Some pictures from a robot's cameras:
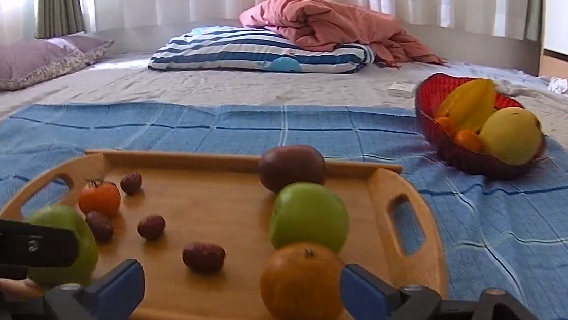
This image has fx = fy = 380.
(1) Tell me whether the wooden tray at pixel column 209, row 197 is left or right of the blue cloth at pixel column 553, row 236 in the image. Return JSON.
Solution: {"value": "left"}
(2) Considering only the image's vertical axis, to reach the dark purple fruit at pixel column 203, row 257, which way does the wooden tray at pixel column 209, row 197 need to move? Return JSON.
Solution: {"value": "down"}
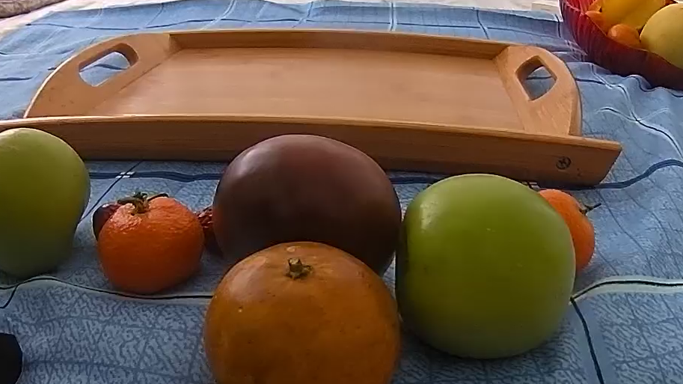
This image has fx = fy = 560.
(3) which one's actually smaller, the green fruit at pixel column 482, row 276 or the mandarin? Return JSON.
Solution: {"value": "mandarin"}
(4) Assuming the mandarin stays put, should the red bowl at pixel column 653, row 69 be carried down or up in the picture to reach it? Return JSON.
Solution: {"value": "down"}
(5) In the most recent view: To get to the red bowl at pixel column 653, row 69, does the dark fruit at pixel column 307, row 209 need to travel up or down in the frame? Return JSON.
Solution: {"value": "up"}
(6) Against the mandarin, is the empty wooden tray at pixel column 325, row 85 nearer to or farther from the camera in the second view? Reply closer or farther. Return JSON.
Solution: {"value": "farther"}
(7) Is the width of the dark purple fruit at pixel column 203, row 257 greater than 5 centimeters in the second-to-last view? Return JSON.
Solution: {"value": false}
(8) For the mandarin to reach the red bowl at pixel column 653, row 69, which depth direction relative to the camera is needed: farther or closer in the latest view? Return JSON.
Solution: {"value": "farther"}
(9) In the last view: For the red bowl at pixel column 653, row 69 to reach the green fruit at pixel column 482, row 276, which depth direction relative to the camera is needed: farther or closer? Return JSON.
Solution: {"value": "closer"}
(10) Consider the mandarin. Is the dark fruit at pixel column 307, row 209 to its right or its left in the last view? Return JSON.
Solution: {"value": "right"}
